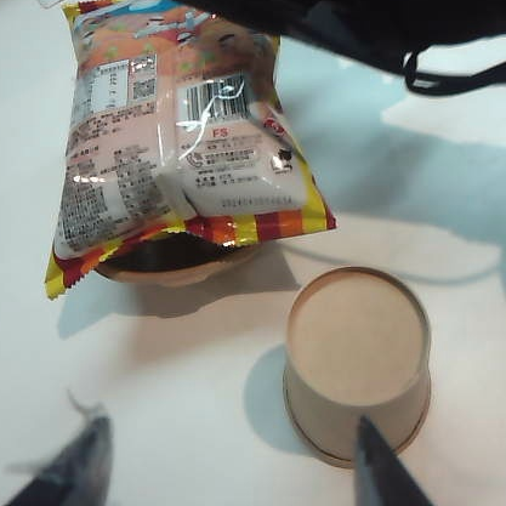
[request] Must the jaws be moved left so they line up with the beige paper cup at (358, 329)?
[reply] no
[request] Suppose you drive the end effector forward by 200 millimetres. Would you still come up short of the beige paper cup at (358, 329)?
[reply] no
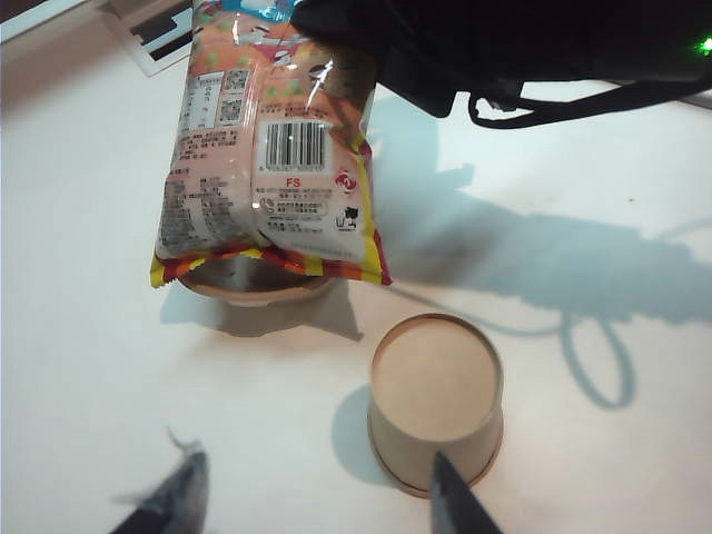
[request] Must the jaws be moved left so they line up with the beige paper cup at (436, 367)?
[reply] no
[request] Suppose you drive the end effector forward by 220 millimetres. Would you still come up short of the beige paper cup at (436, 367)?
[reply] no
